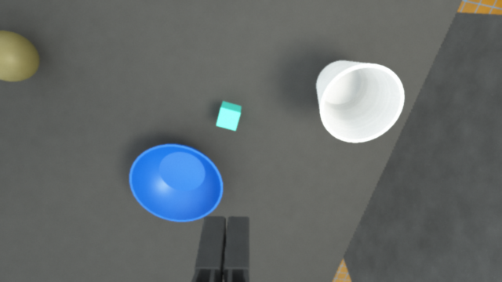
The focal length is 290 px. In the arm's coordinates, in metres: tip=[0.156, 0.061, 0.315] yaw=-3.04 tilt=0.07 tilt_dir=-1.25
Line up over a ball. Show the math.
Ball: at (16, 57)
Where the gripper would land: (243, 90)
Gap right in the picture ≈ -0.250 m
Gap up in the picture ≈ 0.046 m
Picture right, in the arm's axes = (cos(yaw), sin(yaw)) = (cos(-3.04), sin(-3.04)) = (-0.995, -0.101)
Picture up, in the arm's axes = (-sin(yaw), cos(yaw)) = (0.101, -0.995)
Move = gap right × picture right + gap up × picture up = -0.250 × (-0.995, -0.101) + 0.046 × (0.101, -0.995) = (0.253, -0.021) m
Target = tip + move = (0.156, 0.061) + (0.253, -0.021) = (0.409, 0.040) m
Distance to move = √(0.253² + (-0.021)²) = 0.254 m
Lined up before the move (within 0.02 m)? 0.254 ≥ 0.02, so no
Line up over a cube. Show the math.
Cube: at (229, 115)
Where the gripper would land: (243, 90)
Gap right in the picture ≈ -0.017 m
Gap up in the picture ≈ -0.025 m
Picture right, in the arm's axes = (cos(yaw), sin(yaw)) = (cos(-3.04), sin(-3.04)) = (-0.995, -0.101)
Picture up, in the arm's axes = (-sin(yaw), cos(yaw)) = (0.101, -0.995)
Move = gap right × picture right + gap up × picture up = -0.017 × (-0.995, -0.101) + (-0.025) × (0.101, -0.995) = (0.014, 0.027) m
Target = tip + move = (0.156, 0.061) + (0.014, 0.027) = (0.170, 0.088) m
Distance to move = √(0.014² + 0.027²) = 0.030 m
Lined up before the move (within 0.02 m)? 0.030 ≥ 0.02, so no
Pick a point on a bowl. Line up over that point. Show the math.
Bowl: at (176, 182)
Where the gripper would land: (243, 90)
Gap right in the picture ≈ -0.102 m
Gap up in the picture ≈ -0.146 m
Picture right, in the arm's axes = (cos(yaw), sin(yaw)) = (cos(-3.04), sin(-3.04)) = (-0.995, -0.101)
Picture up, in the arm's axes = (-sin(yaw), cos(yaw)) = (0.101, -0.995)
Move = gap right × picture right + gap up × picture up = -0.102 × (-0.995, -0.101) + (-0.146) × (0.101, -0.995) = (0.087, 0.156) m
Target = tip + move = (0.156, 0.061) + (0.087, 0.156) = (0.243, 0.217) m
Distance to move = √(0.087² + 0.156²) = 0.179 m
Lined up before the move (within 0.02 m)? 0.179 ≥ 0.02, so no
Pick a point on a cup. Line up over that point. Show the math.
Cup: at (358, 99)
Where the gripper would land: (243, 90)
Gap right in the picture ≈ 0.147 m
Gap up in the picture ≈ -0.004 m
Picture right, in the arm's axes = (cos(yaw), sin(yaw)) = (cos(-3.04), sin(-3.04)) = (-0.995, -0.101)
Picture up, in the arm's axes = (-sin(yaw), cos(yaw)) = (0.101, -0.995)
Move = gap right × picture right + gap up × picture up = 0.147 × (-0.995, -0.101) + (-0.004) × (0.101, -0.995) = (-0.147, -0.011) m
Target = tip + move = (0.156, 0.061) + (-0.147, -0.011) = (0.009, 0.050) m
Distance to move = √((-0.147)² + (-0.011)²) = 0.147 m
Lined up before the move (within 0.02 m)? 0.147 ≥ 0.02, so no
